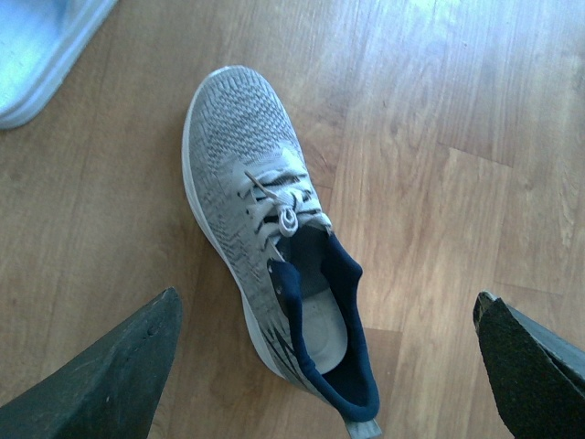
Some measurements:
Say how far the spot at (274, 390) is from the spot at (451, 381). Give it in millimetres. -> 199 millimetres
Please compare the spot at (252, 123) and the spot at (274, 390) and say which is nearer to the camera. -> the spot at (252, 123)
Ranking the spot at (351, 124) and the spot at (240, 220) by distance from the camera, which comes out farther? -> the spot at (351, 124)
